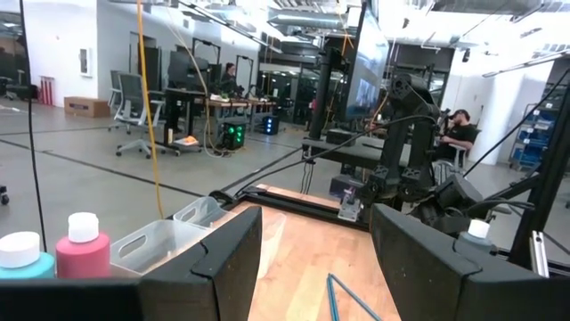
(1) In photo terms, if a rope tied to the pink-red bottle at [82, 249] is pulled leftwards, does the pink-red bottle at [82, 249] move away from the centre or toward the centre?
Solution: away from the centre
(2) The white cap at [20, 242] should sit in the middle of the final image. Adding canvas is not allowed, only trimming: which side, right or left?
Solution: right
